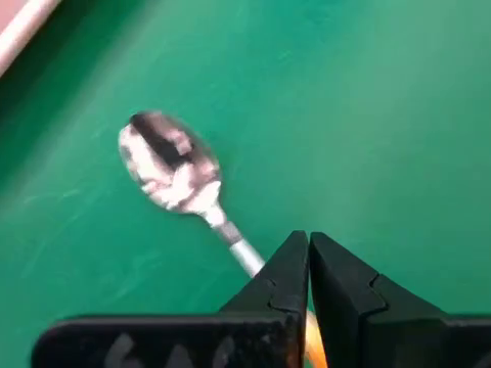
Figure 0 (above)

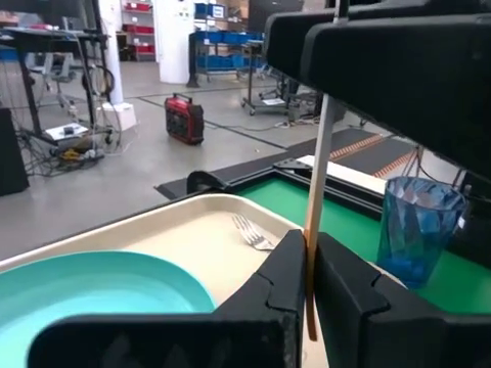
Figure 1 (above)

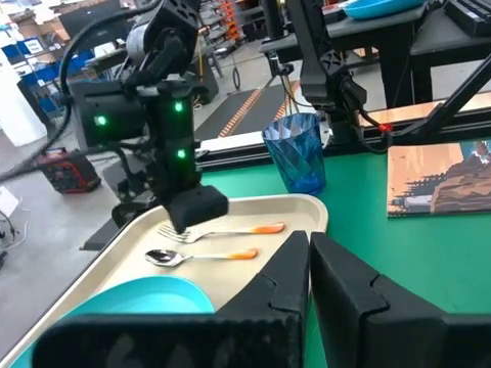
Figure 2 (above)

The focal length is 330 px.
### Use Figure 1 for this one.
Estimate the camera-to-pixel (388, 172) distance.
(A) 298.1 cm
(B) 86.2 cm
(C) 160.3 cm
A

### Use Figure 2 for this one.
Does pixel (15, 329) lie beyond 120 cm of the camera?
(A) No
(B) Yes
B

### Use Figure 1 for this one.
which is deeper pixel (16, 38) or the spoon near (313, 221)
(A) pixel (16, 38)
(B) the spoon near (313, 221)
A

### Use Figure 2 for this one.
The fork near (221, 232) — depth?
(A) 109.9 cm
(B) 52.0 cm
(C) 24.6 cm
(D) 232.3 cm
B

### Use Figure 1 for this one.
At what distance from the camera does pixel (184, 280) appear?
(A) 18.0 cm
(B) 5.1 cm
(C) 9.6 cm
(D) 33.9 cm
D

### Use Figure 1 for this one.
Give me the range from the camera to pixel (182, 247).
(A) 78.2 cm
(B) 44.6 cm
B

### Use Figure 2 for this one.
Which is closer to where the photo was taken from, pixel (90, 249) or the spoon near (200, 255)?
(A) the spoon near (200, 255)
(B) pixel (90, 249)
A

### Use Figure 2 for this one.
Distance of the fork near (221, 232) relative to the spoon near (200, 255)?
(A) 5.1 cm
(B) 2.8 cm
A

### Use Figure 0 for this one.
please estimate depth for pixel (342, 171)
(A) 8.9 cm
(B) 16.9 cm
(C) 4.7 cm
B

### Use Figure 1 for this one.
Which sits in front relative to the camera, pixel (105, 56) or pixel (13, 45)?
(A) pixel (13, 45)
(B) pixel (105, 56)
A

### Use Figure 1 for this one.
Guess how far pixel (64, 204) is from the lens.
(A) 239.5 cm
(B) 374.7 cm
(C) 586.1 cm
A

